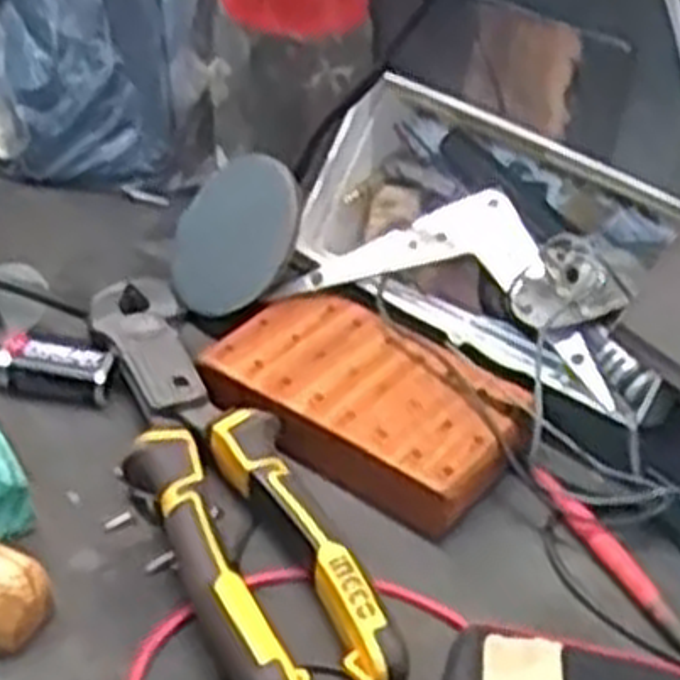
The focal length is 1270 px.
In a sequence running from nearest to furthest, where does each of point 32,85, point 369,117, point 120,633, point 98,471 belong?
point 120,633 → point 98,471 → point 369,117 → point 32,85

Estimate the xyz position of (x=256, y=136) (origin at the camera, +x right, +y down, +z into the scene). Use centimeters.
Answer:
(-3.9, -9.5, 59.7)

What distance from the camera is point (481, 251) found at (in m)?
0.556

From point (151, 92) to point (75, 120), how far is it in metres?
0.041

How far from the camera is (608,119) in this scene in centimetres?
55.0

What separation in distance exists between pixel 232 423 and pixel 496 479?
104mm

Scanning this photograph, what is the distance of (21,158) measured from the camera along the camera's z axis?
0.635m

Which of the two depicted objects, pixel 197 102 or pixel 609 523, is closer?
pixel 609 523

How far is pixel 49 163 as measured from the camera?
638 millimetres

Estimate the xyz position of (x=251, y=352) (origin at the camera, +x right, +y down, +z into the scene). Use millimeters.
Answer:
(-36, 5, 518)

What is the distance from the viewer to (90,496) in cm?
48.0

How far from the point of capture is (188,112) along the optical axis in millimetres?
642

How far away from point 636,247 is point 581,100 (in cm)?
6.9

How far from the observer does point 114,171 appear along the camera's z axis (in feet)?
2.108

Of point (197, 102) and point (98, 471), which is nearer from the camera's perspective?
point (98, 471)

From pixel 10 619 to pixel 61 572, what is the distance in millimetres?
39

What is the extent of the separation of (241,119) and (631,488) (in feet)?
0.827

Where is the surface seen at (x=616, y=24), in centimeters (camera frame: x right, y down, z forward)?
(11.4, -13.0, 52.3)

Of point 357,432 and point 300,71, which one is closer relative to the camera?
point 357,432

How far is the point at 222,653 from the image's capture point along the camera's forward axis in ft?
1.366

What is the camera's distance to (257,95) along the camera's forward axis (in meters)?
0.585

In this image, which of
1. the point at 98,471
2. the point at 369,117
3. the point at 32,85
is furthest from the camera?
the point at 32,85

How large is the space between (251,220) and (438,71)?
0.107 meters
